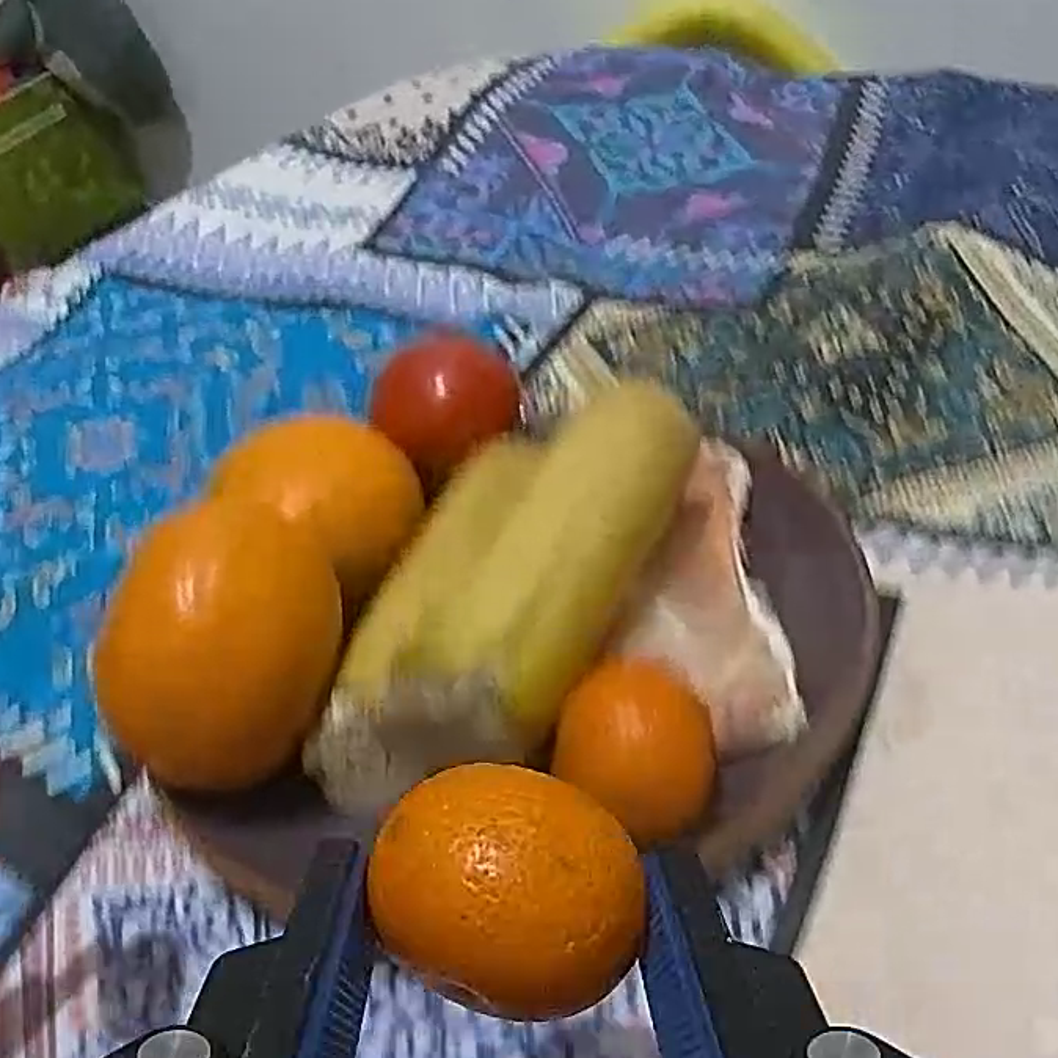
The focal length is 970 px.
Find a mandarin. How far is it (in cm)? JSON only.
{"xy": [504, 890], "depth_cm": 10.2}
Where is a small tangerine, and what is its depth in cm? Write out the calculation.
Location: (634, 746)
Endpoints: (573, 689), (710, 804)
Apparent span = √((710 − 573)² + (804 − 689)²) = 179 px
Physical span ≈ 3.5 cm
Depth = focal length × physical span / apparent span = 970 × 3.5 / 179 = 19.0 cm
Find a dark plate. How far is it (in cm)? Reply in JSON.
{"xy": [839, 573], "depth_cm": 23.4}
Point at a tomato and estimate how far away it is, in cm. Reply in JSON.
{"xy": [445, 393], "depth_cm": 27.8}
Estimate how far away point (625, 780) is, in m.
0.183
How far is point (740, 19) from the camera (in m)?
1.028
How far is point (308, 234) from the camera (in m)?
0.457
